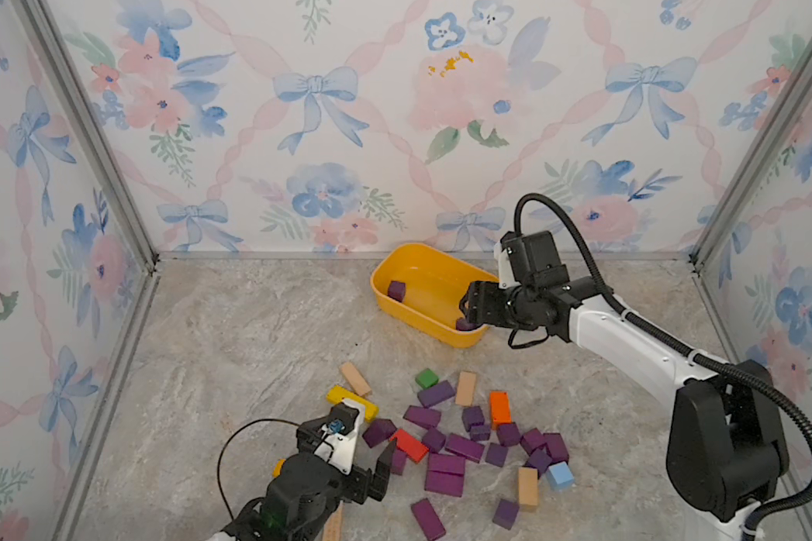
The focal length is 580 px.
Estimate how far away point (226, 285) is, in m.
1.180
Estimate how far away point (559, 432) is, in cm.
97.5
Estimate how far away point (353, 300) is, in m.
1.160
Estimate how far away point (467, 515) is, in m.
0.889
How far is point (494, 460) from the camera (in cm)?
94.2
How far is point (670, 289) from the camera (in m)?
1.180
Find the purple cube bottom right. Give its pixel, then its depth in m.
(504, 516), 0.864 m
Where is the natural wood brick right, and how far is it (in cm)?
(529, 478), 90.4 cm
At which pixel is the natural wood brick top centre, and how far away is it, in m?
(465, 388), 1.024 m
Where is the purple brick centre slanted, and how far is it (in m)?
(458, 446), 0.956 m
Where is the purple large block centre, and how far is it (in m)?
(447, 473), 0.915 m
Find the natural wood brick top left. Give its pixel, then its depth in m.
(357, 383), 1.025 m
